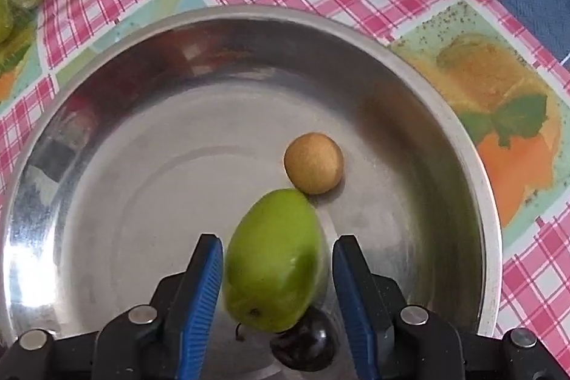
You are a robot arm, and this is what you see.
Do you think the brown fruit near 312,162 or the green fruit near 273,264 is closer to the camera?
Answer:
green fruit
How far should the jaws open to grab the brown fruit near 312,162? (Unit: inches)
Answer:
1.0
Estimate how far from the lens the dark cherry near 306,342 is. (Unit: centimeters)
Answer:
12.6
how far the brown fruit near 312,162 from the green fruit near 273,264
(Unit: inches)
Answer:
2.0
